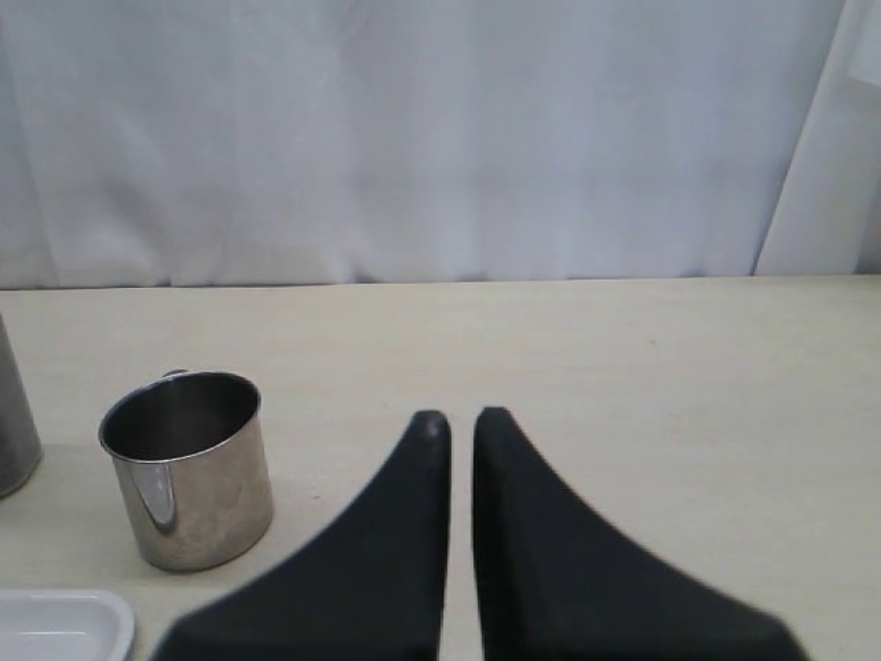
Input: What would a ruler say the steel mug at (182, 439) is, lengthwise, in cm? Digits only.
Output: 11.3
